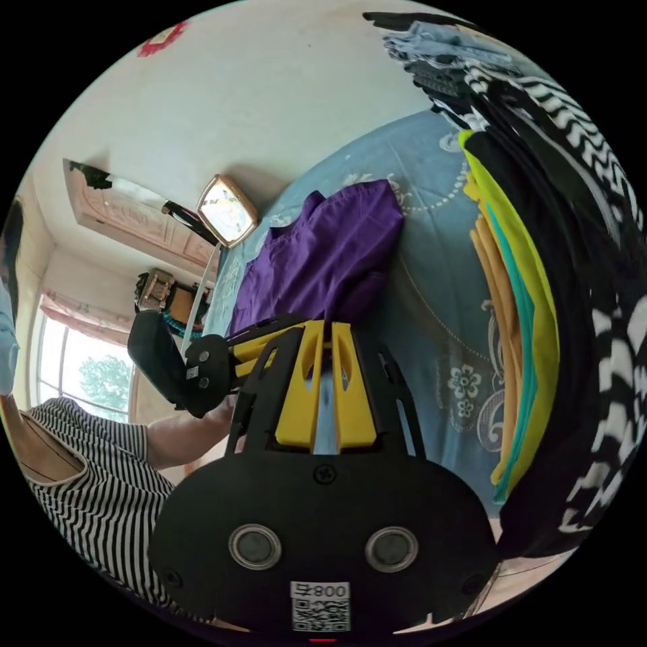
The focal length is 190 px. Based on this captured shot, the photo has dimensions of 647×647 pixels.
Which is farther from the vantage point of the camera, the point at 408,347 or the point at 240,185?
the point at 240,185

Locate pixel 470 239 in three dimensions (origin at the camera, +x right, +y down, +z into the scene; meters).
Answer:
(0.241, -0.150, 0.244)

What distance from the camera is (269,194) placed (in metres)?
0.97

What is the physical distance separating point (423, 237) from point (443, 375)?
9.79 inches

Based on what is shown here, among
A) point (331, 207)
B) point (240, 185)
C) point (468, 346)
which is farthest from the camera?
point (240, 185)

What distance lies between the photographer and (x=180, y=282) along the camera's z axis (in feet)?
7.72

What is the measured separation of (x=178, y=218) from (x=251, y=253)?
3.228 ft

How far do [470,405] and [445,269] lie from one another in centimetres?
20.9

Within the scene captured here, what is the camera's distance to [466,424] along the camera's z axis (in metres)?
0.19

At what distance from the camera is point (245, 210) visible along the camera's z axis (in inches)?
36.88

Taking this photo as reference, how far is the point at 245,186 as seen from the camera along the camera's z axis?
35.88 inches

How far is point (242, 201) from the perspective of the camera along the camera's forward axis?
90.2 centimetres

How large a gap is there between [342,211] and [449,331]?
385mm

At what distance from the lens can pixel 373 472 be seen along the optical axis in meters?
0.04

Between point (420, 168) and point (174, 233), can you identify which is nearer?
point (420, 168)

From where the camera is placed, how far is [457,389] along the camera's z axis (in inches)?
8.41

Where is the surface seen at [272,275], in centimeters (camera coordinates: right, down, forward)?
(-17.1, -16.5, 56.4)

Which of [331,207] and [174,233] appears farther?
[174,233]

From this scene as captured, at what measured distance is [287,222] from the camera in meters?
0.73

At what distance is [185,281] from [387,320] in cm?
306.4

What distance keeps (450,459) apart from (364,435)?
23.7cm

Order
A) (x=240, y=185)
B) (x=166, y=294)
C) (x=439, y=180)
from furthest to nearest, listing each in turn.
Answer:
(x=166, y=294) → (x=240, y=185) → (x=439, y=180)

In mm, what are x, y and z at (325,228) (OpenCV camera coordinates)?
(-6, -262, 458)
